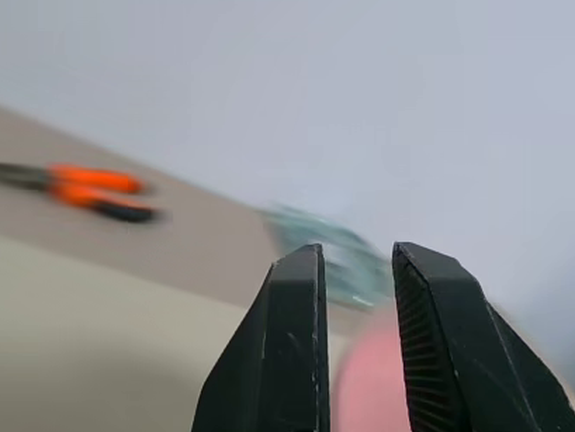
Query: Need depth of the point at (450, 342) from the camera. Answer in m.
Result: 0.065 meters
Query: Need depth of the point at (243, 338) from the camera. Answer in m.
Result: 0.071 meters
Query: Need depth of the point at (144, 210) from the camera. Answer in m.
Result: 0.507 meters
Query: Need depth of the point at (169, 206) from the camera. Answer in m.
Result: 0.560 meters
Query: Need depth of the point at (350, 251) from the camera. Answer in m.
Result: 0.658 meters
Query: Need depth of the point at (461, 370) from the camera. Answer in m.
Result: 0.062 meters
